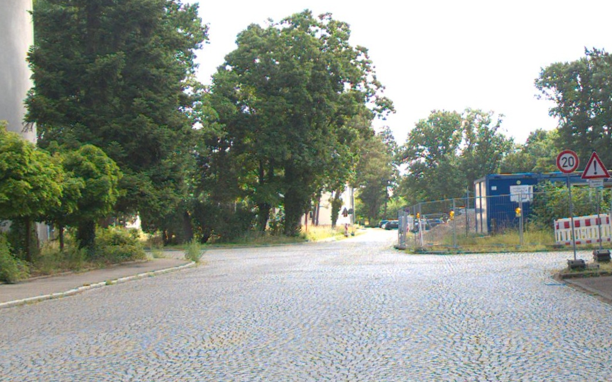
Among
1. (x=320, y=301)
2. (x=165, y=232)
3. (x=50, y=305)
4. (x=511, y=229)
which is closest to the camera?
(x=320, y=301)

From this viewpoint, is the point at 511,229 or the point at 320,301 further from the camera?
the point at 511,229

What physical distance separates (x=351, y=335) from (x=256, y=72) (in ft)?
191

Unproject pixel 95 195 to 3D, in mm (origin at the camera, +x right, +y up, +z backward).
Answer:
(-6996, -156, -33072)

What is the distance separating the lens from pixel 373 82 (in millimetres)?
78608

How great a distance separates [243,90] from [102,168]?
127ft

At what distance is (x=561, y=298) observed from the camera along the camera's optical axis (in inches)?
698

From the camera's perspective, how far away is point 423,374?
917 cm

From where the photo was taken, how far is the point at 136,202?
120 ft

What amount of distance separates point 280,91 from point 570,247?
4198cm

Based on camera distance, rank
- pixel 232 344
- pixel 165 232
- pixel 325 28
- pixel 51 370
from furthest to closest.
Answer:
pixel 325 28
pixel 165 232
pixel 232 344
pixel 51 370

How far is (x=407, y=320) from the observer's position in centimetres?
1413

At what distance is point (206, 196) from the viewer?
7942cm

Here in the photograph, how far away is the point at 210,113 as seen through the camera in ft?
208

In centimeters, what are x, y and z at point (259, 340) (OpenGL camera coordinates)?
(-59, -181, -1215)

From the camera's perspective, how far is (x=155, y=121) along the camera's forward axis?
38.8 metres

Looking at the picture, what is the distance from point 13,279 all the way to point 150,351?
17.3 m

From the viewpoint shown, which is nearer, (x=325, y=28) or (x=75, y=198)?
(x=75, y=198)

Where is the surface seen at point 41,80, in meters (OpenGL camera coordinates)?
(-9.51, 3.82, -35.95)

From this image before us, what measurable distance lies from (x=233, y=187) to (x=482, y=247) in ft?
125

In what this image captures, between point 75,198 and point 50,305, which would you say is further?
point 75,198

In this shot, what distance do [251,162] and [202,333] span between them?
211ft

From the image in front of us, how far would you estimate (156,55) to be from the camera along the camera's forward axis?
3688 cm
